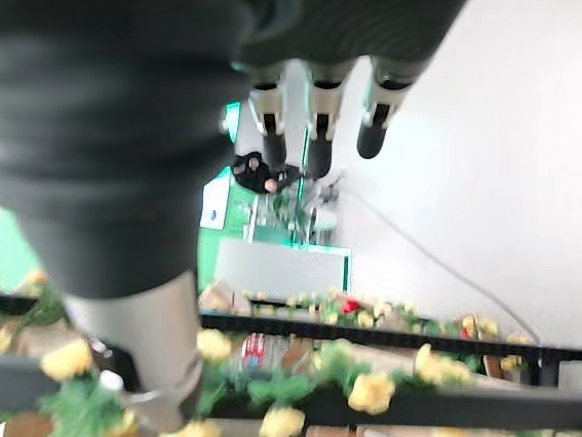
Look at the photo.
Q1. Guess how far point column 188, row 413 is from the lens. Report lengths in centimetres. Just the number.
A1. 8.9

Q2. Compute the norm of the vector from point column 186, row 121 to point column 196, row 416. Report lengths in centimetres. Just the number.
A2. 20.5

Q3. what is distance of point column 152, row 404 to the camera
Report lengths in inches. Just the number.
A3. 3.1

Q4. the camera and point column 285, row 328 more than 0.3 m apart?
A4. Yes

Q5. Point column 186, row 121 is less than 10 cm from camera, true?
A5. Yes

